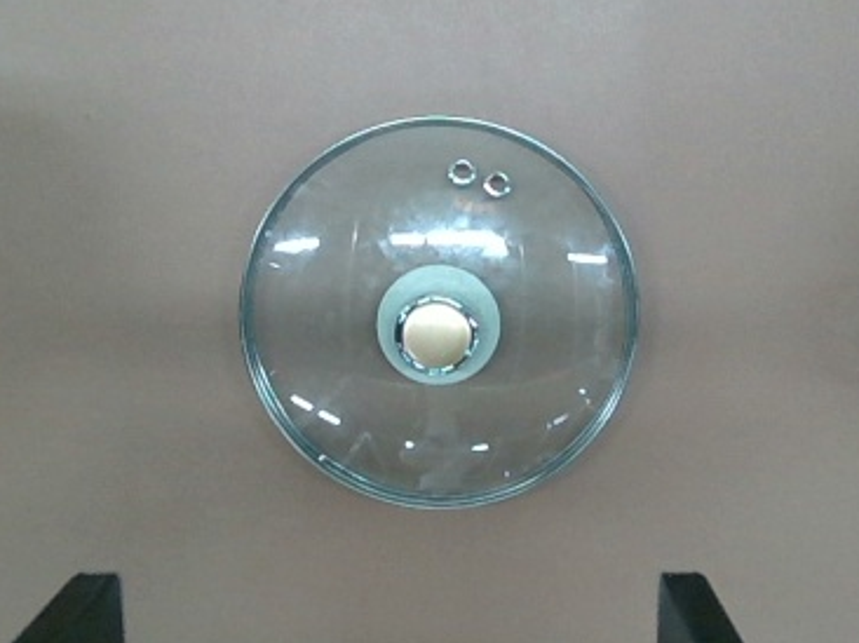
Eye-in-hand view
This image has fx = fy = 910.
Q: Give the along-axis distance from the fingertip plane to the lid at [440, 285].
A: roughly 355 mm
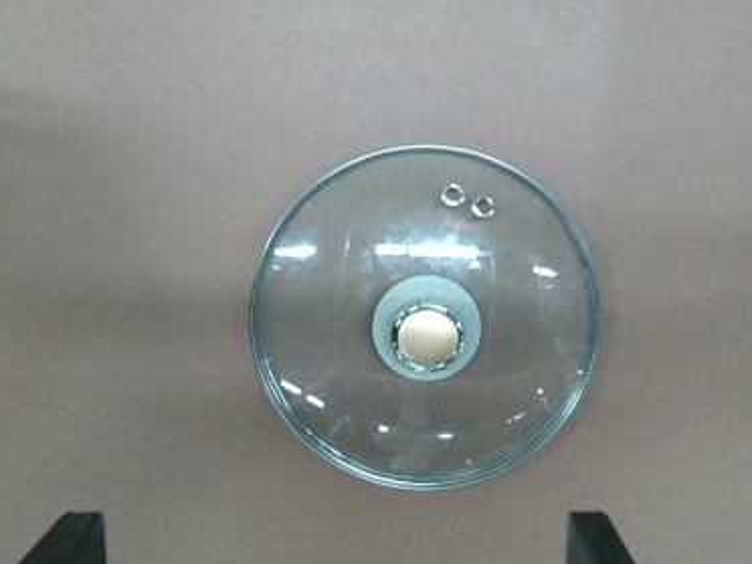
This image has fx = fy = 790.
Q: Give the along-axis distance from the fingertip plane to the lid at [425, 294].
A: roughly 344 mm
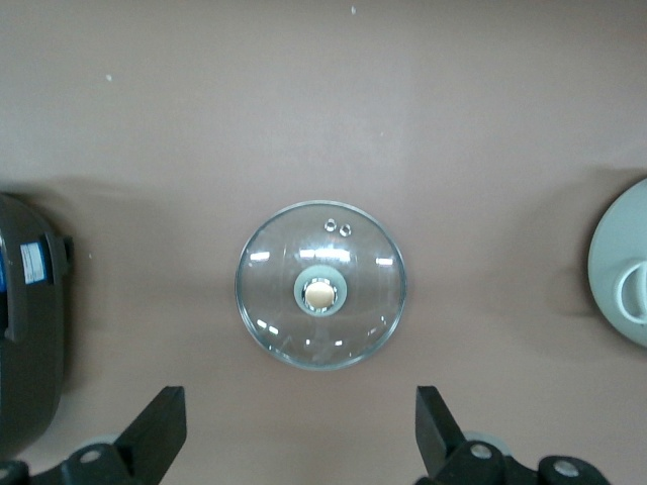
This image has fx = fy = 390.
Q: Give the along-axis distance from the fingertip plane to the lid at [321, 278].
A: roughly 350 mm
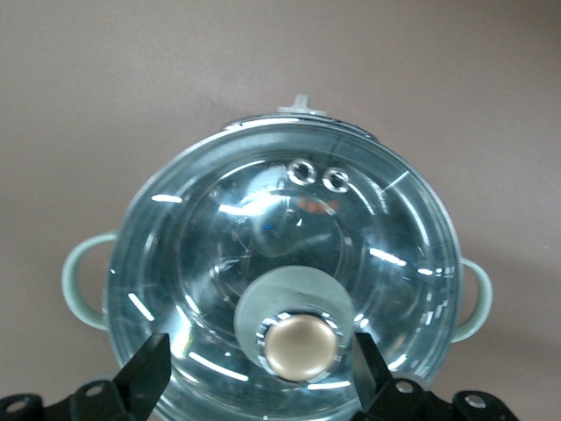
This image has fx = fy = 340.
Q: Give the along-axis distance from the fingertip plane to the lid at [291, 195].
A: roughly 93 mm
